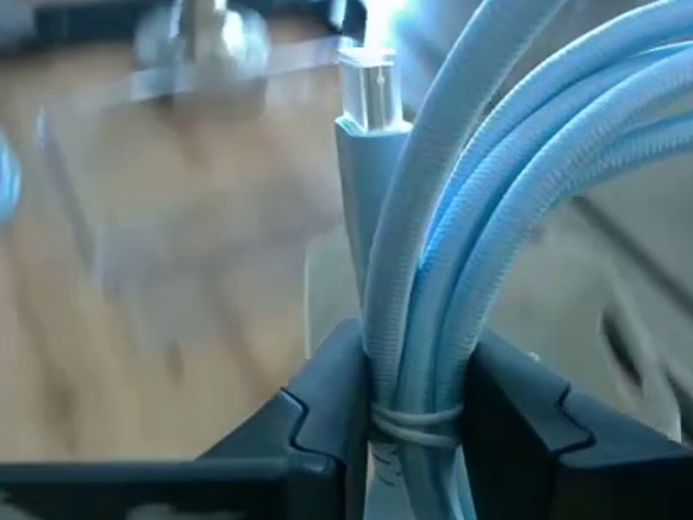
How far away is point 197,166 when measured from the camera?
47.7cm

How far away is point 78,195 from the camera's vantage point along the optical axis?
0.439m

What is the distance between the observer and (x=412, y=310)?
89 mm

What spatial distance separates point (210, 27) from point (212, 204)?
17.1 cm

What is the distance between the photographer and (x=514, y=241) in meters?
0.084

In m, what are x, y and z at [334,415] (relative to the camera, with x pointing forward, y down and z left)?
(0.069, 0.019, 0.001)

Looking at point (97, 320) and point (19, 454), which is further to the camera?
point (97, 320)

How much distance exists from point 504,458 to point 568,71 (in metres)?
0.057

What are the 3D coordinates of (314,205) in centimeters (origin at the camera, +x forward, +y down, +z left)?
(46.5, -4.5, 2.6)

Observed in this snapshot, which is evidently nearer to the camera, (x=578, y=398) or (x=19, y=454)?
(x=578, y=398)

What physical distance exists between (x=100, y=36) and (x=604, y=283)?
21.05 inches

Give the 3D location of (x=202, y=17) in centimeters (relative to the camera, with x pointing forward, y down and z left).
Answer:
(48.9, -21.4, 12.6)

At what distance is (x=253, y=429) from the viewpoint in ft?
0.215

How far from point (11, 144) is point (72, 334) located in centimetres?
20.2

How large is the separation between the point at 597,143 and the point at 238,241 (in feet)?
1.213

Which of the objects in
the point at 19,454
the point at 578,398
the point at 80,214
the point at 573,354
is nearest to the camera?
the point at 578,398

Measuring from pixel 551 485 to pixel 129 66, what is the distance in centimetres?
58.9

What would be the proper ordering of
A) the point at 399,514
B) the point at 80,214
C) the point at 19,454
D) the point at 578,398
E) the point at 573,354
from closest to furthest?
the point at 578,398 < the point at 399,514 < the point at 19,454 < the point at 573,354 < the point at 80,214

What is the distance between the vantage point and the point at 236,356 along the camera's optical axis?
368mm

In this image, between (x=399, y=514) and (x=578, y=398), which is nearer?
(x=578, y=398)

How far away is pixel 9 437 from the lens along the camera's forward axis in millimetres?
318

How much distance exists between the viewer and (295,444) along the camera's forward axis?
6.2 centimetres

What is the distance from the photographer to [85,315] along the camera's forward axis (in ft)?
1.223
